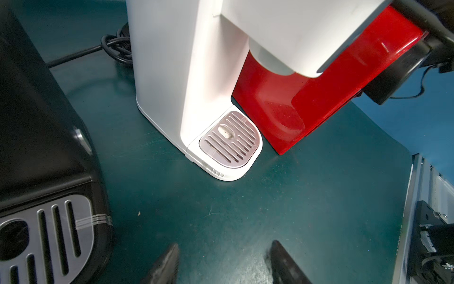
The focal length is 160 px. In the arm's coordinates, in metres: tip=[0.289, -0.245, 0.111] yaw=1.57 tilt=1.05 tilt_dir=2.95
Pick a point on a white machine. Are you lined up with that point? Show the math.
White machine: at (196, 73)
Spot straight below the gripper: (196, 241)
Gap right in the image ≈ -0.031 m
Gap up in the image ≈ 0.118 m
Image right, in the arm's axes = (cos(yaw), sin(yaw)) = (cos(1.57), sin(1.57)) = (0.001, 1.000)
Image up, in the arm's axes = (-sin(yaw), cos(yaw)) = (-1.000, 0.001)
Move = gap right × image right + gap up × image up = -0.031 × (0.001, 1.000) + 0.118 × (-1.000, 0.001) = (-0.118, -0.031) m
New position = tip + move = (0.289, -0.245) + (-0.118, -0.031) = (0.171, -0.276) m
Distance to move = √((-0.118)² + (-0.031)²) = 0.122 m
Lined up (within 0.02 m)? 0.122 ≥ 0.02, so no
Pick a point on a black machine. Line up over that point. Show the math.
Black machine: at (37, 123)
Spot straight below the gripper: (196, 241)
Gap right in the image ≈ -0.127 m
Gap up in the image ≈ 0.060 m
Image right, in the arm's axes = (cos(yaw), sin(yaw)) = (cos(1.57), sin(1.57)) = (0.001, 1.000)
Image up, in the arm's axes = (-sin(yaw), cos(yaw)) = (-1.000, 0.001)
Move = gap right × image right + gap up × image up = -0.127 × (0.001, 1.000) + 0.060 × (-1.000, 0.001) = (-0.060, -0.127) m
New position = tip + move = (0.289, -0.245) + (-0.060, -0.127) = (0.229, -0.372) m
Distance to move = √((-0.060)² + (-0.127)²) = 0.140 m
Lined up before moving (within 0.02 m)? 0.140 ≥ 0.02, so no
